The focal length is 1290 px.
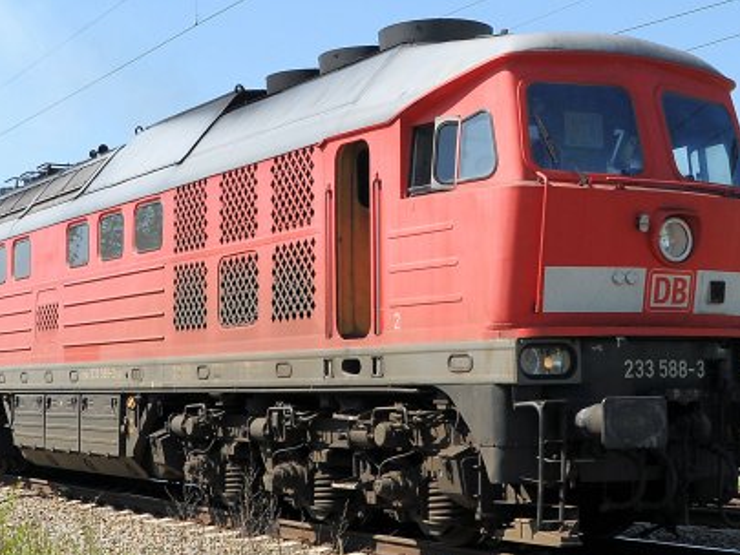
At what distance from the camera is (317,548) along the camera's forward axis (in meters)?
10.8

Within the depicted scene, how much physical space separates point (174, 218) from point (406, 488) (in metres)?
4.16

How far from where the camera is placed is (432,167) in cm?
971

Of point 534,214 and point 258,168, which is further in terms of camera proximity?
point 258,168

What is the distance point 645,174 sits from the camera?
31.4 feet

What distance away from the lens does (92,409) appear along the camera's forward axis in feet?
48.5

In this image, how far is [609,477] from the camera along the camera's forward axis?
8.98 meters

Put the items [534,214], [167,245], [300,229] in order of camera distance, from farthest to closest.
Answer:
[167,245], [300,229], [534,214]

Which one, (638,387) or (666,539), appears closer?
(638,387)

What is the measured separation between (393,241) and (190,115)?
4908 millimetres

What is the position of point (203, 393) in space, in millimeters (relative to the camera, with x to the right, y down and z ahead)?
(-1628, 1130, 12582)

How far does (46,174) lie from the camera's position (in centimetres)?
1878

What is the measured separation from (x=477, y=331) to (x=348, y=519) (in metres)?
3.14

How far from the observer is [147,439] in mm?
13716

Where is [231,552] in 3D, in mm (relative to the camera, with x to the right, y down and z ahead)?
(-1170, 2297, 10879)

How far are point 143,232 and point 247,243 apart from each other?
2.39m

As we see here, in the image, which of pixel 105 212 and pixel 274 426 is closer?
pixel 274 426

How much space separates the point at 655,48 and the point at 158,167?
5.67 metres

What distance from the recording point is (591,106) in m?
9.56

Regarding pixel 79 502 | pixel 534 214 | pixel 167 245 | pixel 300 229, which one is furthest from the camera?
pixel 79 502

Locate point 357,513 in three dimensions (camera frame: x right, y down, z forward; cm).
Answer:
(-12, 199, 1101)

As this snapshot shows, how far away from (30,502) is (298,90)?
6567 millimetres

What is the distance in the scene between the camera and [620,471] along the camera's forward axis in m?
9.04
